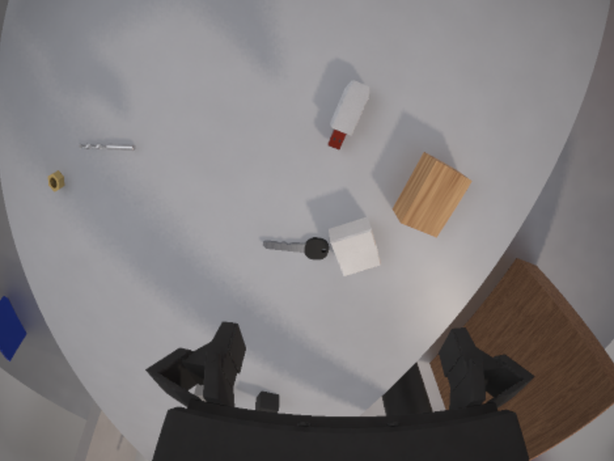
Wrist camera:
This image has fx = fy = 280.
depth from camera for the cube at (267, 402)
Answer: 0.332 metres.
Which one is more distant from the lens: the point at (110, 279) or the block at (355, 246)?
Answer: The point at (110, 279).
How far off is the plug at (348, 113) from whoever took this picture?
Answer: 0.157 metres.
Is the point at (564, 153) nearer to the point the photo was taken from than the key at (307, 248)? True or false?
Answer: False.
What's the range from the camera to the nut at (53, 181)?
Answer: 0.180 metres.
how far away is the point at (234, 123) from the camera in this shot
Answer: 0.172 metres.
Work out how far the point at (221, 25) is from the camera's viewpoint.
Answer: 0.138 metres.
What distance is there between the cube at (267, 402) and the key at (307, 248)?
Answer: 0.256 metres.
